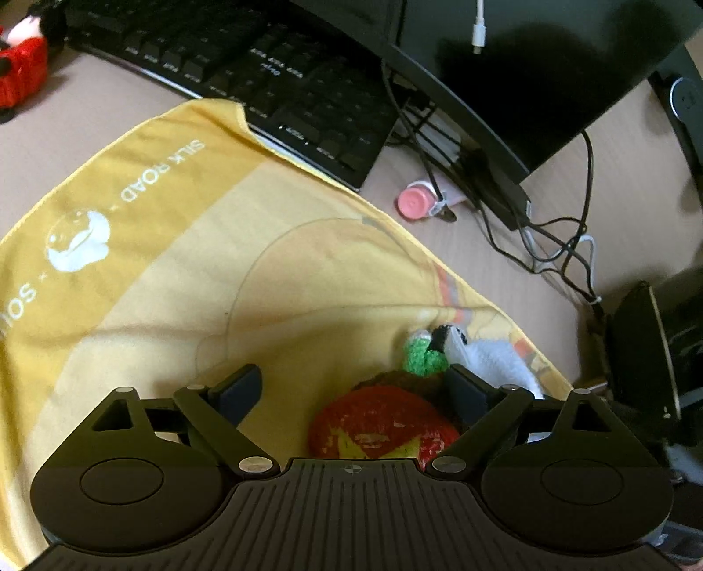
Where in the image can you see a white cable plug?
(478,35)

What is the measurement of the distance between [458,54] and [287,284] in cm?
20.5

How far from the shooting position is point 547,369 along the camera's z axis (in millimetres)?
318

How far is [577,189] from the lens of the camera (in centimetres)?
36.0

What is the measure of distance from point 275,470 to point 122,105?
24.8 centimetres

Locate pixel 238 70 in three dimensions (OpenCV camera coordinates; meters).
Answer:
(-0.084, -0.164, 0.196)

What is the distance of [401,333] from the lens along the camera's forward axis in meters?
0.216

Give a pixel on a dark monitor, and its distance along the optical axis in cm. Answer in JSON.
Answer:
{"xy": [527, 66], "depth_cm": 17.4}

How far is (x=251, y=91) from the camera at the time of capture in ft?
0.652

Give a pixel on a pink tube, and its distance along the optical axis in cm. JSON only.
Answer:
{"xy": [413, 202], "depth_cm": 25.8}

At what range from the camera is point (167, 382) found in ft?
0.418

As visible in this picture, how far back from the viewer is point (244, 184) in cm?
19.6

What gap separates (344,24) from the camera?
0.191 m

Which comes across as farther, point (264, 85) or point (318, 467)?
point (264, 85)

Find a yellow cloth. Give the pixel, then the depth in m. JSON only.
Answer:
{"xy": [183, 281], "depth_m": 0.151}

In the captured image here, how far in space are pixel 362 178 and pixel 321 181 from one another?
3.2cm

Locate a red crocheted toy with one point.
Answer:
[382, 427]

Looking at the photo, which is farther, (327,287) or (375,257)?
(375,257)

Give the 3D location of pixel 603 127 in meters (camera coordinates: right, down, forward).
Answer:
(0.314, -0.203, 0.283)

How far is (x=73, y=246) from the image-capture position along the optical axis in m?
0.121

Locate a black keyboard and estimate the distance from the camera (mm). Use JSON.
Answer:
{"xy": [246, 84], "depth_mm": 197}

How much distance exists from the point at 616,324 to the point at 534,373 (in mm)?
178
